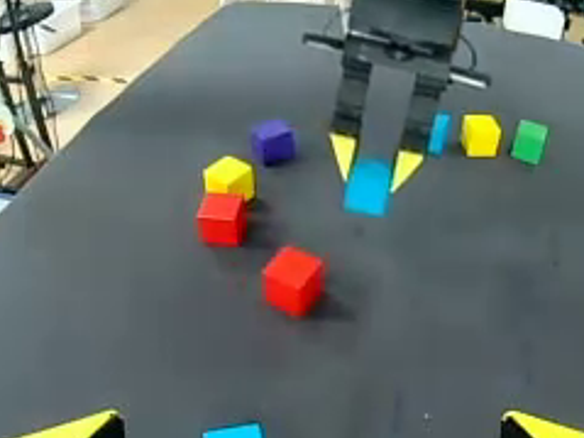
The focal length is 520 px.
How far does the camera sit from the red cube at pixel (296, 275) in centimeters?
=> 33.6 centimetres
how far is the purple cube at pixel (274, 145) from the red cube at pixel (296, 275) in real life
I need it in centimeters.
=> 17.2 centimetres
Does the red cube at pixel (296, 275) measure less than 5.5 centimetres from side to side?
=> yes
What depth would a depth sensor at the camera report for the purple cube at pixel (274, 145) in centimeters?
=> 46.6 centimetres
